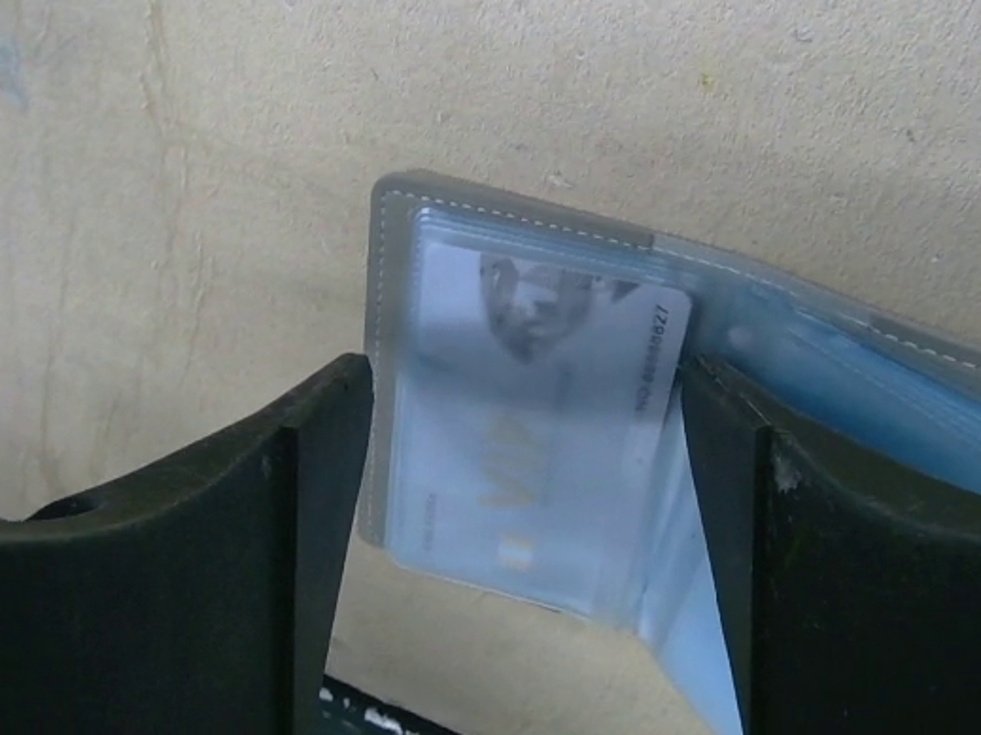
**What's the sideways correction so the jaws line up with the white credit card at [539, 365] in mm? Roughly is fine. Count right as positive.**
3

